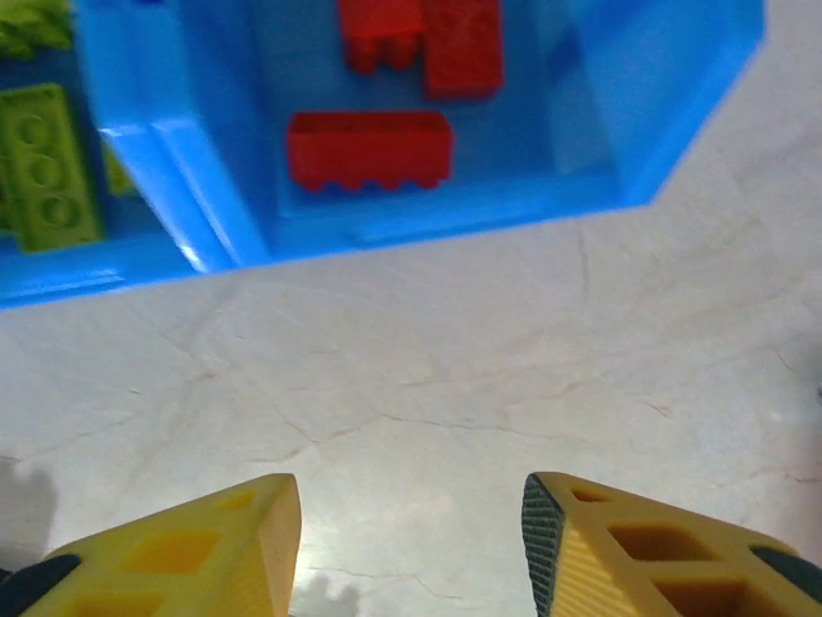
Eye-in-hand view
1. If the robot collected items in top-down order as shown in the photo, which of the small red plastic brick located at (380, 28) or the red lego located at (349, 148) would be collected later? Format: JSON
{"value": "the red lego"}
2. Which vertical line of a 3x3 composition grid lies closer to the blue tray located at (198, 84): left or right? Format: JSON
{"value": "left"}
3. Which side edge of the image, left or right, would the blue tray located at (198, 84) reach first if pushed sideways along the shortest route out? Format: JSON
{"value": "left"}
